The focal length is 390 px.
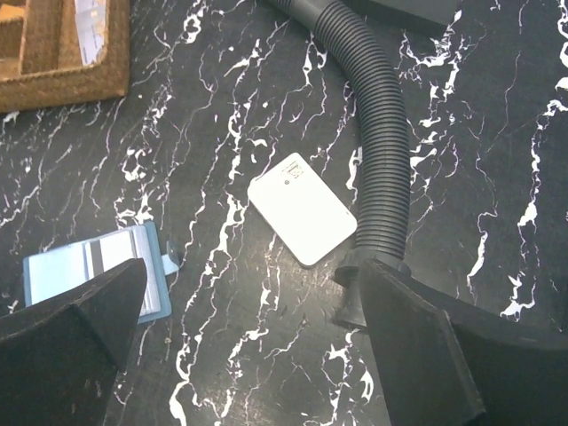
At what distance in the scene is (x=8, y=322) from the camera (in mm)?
81

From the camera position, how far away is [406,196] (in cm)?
37.4

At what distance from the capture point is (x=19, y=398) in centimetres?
6.7

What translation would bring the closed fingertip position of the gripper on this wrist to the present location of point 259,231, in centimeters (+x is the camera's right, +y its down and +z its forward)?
(-1.4, -0.1, 26.1)

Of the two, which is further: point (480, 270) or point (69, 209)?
point (69, 209)

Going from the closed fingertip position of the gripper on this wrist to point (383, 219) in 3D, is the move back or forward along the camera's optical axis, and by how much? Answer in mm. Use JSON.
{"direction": "forward", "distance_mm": 213}

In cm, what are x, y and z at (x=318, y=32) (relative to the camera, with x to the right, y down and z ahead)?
(3.8, -20.5, 44.1)

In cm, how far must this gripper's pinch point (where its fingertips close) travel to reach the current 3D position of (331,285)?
25.6

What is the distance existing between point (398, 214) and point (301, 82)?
198 mm

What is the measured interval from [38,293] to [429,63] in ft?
1.652

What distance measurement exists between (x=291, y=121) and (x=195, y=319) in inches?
9.54

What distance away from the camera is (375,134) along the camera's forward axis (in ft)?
1.291

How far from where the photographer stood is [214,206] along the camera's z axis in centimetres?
41.9

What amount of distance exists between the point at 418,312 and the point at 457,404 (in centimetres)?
2.2

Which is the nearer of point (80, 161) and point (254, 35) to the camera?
point (80, 161)

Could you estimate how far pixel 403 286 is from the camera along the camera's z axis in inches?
4.29

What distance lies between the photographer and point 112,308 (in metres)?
0.111

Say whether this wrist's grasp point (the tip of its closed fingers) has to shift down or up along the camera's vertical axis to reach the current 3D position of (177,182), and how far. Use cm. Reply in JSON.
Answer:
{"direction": "up", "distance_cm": 5.5}

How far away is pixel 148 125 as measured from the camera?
1.478ft

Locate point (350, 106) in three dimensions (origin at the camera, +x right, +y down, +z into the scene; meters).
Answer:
(0.074, -0.121, 0.443)

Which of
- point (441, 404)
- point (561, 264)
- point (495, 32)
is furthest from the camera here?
point (495, 32)

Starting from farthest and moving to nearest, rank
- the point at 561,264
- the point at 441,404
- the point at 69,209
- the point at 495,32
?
the point at 495,32 > the point at 69,209 > the point at 561,264 > the point at 441,404

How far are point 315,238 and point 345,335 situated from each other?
9.9cm

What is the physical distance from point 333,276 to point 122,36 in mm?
372

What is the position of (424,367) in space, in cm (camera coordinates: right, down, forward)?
(3.4, 3.7, 9.4)

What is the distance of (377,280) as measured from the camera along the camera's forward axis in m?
0.127

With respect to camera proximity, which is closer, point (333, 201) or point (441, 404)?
point (441, 404)
